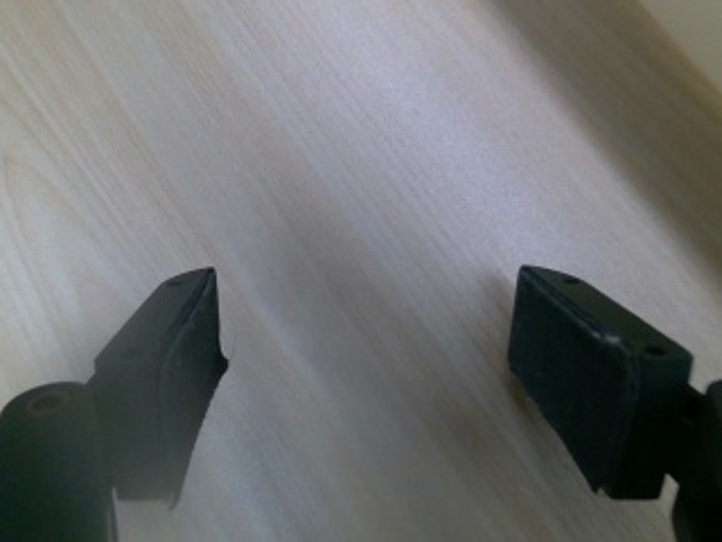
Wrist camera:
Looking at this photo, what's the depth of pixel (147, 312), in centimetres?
It's 7.9 centimetres away.
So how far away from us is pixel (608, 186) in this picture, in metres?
Roughly 0.116 metres.
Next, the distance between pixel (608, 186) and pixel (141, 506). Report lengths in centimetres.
Around 14.2 centimetres.
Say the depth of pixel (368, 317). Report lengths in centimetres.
That's 12.2 centimetres.
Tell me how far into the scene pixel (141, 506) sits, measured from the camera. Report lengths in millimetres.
Maybe 126 millimetres.
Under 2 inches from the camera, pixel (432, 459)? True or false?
false
